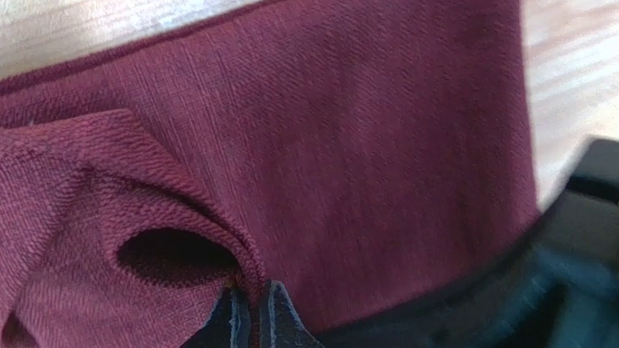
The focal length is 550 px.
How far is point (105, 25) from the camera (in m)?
0.14
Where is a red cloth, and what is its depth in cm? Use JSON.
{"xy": [286, 144], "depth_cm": 16.3}
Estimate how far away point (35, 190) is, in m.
0.13
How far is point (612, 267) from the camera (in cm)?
8.4
